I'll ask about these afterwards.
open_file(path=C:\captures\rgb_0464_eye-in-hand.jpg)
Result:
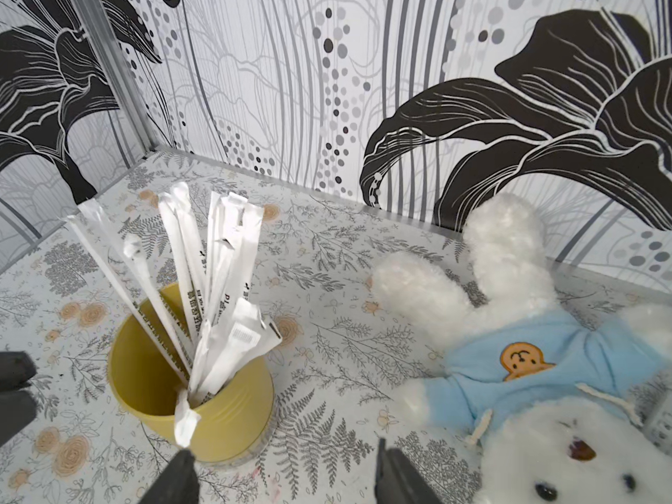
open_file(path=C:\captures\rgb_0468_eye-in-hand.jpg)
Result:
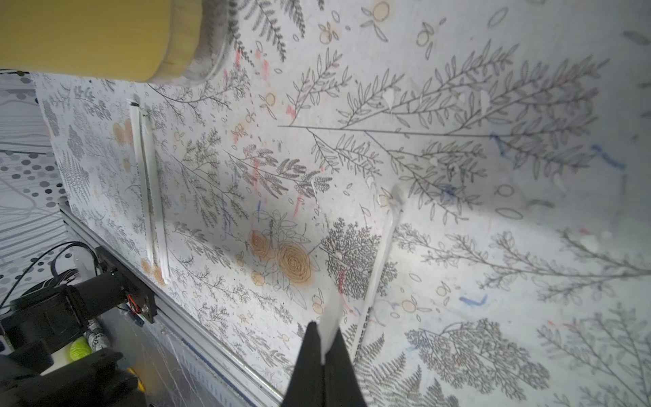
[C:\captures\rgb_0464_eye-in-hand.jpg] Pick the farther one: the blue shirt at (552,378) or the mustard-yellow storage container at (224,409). blue shirt
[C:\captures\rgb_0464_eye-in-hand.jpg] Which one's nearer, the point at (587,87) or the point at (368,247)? point at (587,87)
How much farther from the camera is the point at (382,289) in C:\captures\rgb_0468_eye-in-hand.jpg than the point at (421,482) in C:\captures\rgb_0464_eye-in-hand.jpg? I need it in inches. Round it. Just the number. 3
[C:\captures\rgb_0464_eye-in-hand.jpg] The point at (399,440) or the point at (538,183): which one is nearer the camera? point at (399,440)
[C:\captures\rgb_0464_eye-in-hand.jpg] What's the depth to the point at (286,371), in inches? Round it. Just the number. 16
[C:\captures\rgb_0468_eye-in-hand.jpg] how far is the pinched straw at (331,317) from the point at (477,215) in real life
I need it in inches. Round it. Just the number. 4
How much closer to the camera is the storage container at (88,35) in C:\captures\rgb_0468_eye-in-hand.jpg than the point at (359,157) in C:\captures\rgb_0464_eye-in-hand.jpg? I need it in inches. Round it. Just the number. 18
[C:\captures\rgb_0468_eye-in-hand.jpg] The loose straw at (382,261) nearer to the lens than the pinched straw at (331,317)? Nope
